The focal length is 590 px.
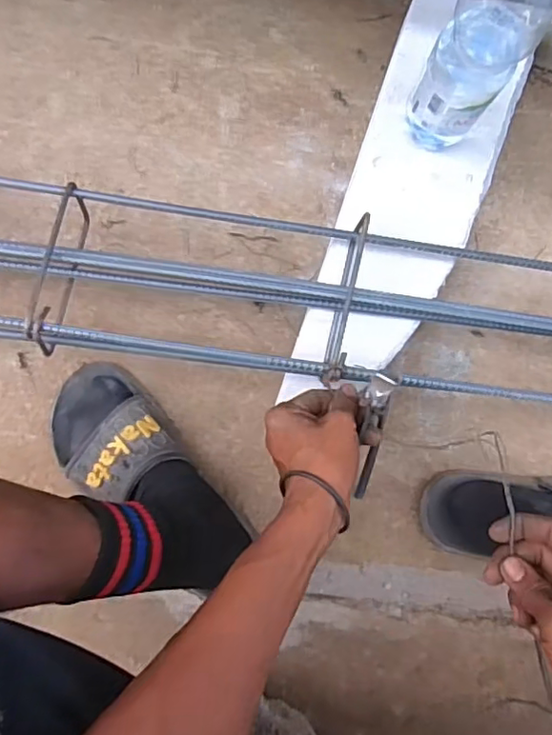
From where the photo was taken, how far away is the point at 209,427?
62.5cm

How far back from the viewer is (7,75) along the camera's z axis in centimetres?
62.8

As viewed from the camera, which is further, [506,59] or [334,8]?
[334,8]

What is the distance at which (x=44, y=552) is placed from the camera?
1.229 ft

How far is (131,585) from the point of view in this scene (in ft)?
1.453

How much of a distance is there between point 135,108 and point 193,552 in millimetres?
457

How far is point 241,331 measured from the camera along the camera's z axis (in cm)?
61.6

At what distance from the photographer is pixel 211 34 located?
64.2cm

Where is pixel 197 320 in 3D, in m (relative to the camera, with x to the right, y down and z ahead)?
(-0.081, -0.050, 0.620)

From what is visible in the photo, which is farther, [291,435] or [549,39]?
[549,39]

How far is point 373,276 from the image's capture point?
1.822ft

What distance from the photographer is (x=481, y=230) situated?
25.32 inches

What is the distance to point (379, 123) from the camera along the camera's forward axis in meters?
0.574

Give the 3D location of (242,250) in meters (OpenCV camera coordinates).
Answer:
(-0.035, -0.126, 0.630)

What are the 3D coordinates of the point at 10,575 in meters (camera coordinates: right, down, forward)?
(-0.153, 0.120, 0.355)

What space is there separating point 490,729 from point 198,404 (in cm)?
44.4

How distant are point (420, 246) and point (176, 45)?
358 millimetres

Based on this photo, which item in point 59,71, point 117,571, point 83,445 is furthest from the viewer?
point 59,71

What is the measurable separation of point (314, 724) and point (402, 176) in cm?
55.1

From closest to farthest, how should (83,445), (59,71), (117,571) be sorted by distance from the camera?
(117,571)
(83,445)
(59,71)

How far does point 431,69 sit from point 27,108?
0.422 m

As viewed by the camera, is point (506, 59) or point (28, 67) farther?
point (28, 67)

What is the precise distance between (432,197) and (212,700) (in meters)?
0.461
